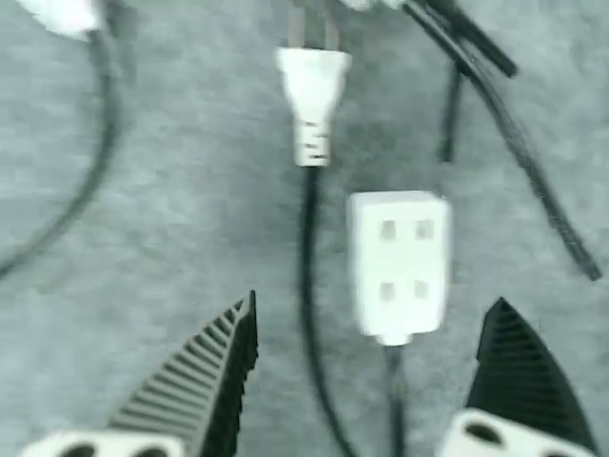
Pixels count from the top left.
In this image, the depth of the spot at pixel <256, 57> is roughly 14.0 centimetres.
The z-distance from the camera to the spot at pixel <243, 80> is 14.2 centimetres.
The range from the camera to the spot at pixel <208, 101> is 14.4 centimetres.
From where the picture was taken, the spot at pixel <173, 383> is about 8.9 centimetres away.
The straight-line distance between the spot at pixel <208, 101> and the spot at pixel <173, 383> is 9.2 centimetres.
